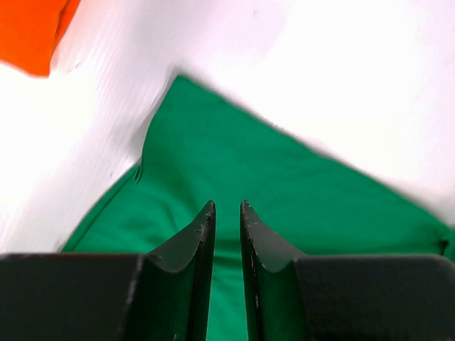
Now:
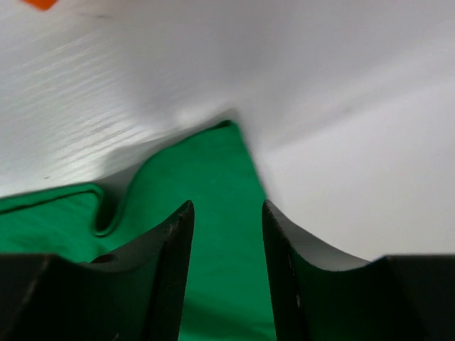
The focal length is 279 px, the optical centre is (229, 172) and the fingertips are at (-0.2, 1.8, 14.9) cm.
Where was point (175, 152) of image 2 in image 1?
[161, 116]
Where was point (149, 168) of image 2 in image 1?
[153, 134]
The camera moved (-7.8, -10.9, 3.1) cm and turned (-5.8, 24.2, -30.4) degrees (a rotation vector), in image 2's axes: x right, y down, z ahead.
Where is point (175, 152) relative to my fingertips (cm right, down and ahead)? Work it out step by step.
Same point in image 1: (161, 116)
Lens distortion: small
Without the rotation = (161, 116) rotated by (5.8, -24.2, 30.4) degrees = (74, 4)
Parallax in y = 4 - 152 = -148 px
Pixels from centre = 4 - 172 = -168 px
Depth = (focal length × move down - pixels from centre × move ahead) / parallax = (279 × (-10.9) - (-168) × 3.1) / (-148) = (-3041.1 - (-520.8)) / (-148) = -2520.3 / (-148) = 17.0 cm
Right of the camera = (x - centre x) × depth / focal length = (175 - 229) × 17.0 / 279 = -3.3 cm
Down from the camera = (y - centre y) × depth / focal length = (152 - 172) × 17.0 / 279 = -1.2 cm
Offset = (right, down, depth) - fingertips = (-3.3, -1.2, 17.0) - (-0.2, 1.8, 14.9) = (-3.1, -3.0, 2.1) cm
Between the fingers? no
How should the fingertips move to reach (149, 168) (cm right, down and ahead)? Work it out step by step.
Same point in image 1: (153, 134)
Lens distortion: small
Without the rotation = (153, 134) rotated by (5.8, -24.2, 30.4) degrees = (52, 16)
Parallax in y = 16 - 168 = -152 px
Pixels from centre = 16 - 172 = -156 px
Depth = (focal length × move down - pixels from centre × move ahead) / parallax = (279 × (-10.9) - (-156) × 3.1) / (-152) = (-3041.1 - (-483.6)) / (-152) = -2557.5 / (-152) = 16.8 cm
Right of the camera = (x - centre x) × depth / focal length = (149 - 229) × 16.8 / 279 = -4.8 cm
Down from the camera = (y - centre y) × depth / focal length = (168 - 172) × 16.8 / 279 = -0.2 cm
Offset = (right, down, depth) - fingertips = (-4.8, -0.2, 16.8) - (-0.2, 1.8, 14.9) = (-4.6, -2.0, 1.9) cm
Between the fingers? no
